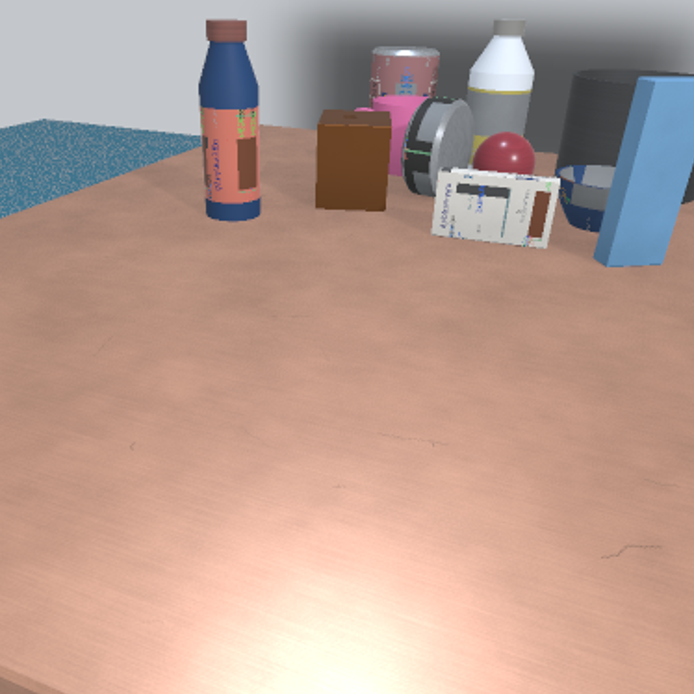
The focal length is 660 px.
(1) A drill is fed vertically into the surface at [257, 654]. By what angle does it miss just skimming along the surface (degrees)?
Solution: 90
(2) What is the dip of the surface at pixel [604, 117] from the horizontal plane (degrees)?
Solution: 89
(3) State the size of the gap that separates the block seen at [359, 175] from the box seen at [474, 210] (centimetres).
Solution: 6.0
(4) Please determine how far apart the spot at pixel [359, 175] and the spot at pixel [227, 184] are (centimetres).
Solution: 11.4
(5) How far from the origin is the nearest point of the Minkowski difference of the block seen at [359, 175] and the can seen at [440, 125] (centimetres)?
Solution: 1.1
